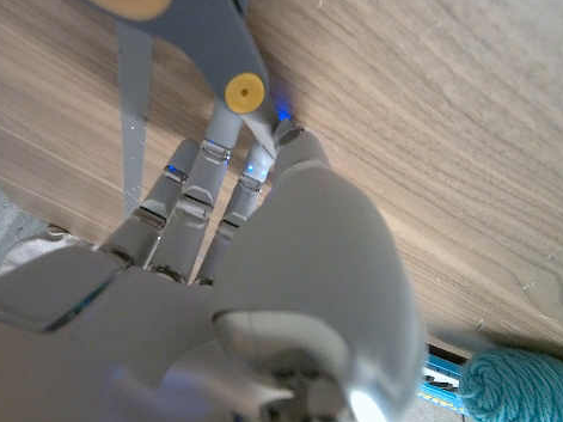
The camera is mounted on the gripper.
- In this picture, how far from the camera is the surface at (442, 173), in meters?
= 0.131
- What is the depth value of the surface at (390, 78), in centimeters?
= 10.2
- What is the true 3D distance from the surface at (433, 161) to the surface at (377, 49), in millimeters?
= 55
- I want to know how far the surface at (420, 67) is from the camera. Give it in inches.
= 3.8
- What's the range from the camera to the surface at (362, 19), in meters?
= 0.089
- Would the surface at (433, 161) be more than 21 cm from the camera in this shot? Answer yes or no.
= no
